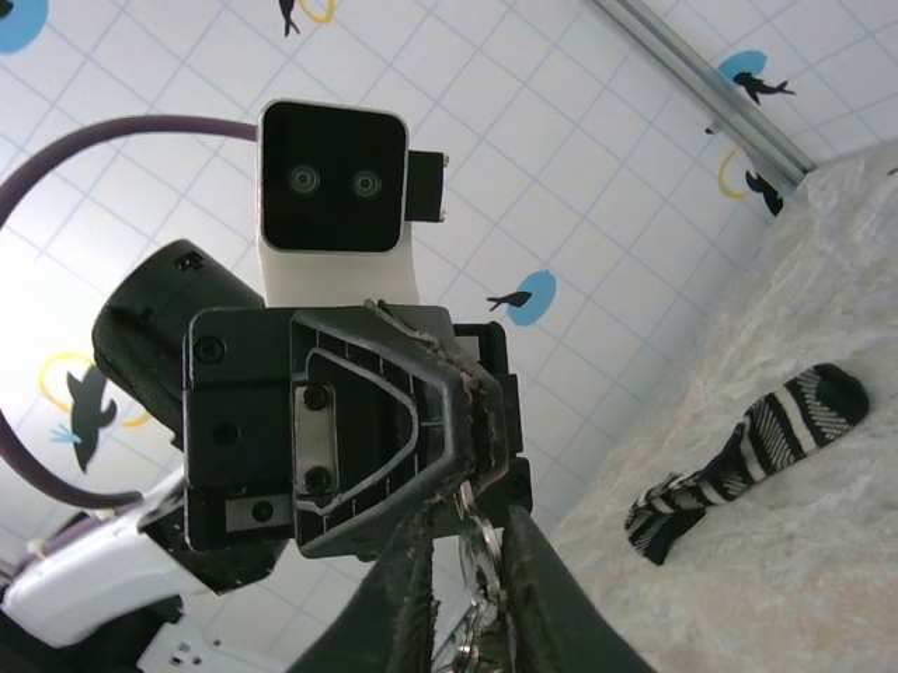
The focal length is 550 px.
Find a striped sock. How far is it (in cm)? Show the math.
Position in the image: (744, 456)
Edge pixels: (628, 539), (856, 378)
Apparent span = sqrt((856 - 628)^2 + (539 - 378)^2) = 279 px
True span: about 24.9 cm
Depth = focal length * true span / apparent span = 550 * 24.9 / 279 = 49.1 cm
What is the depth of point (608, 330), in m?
0.762
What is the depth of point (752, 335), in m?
0.608
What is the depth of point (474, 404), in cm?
9.1
